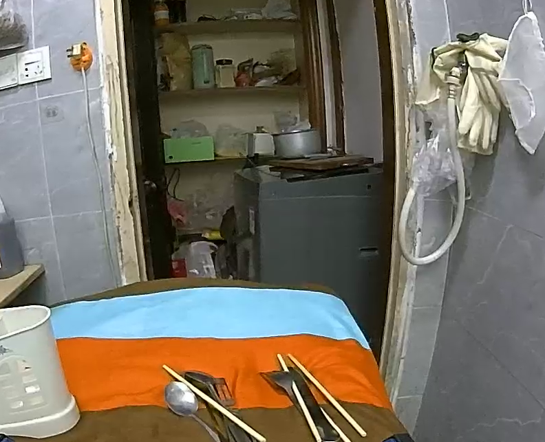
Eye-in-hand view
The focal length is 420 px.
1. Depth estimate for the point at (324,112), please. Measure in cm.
219.1 centimeters
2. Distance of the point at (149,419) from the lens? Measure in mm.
388 millimeters
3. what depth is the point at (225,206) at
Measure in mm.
2217 millimeters
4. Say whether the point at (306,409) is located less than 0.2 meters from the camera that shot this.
nope
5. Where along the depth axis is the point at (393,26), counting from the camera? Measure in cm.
100.2 centimeters
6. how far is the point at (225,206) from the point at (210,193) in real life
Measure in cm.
10.8 centimeters
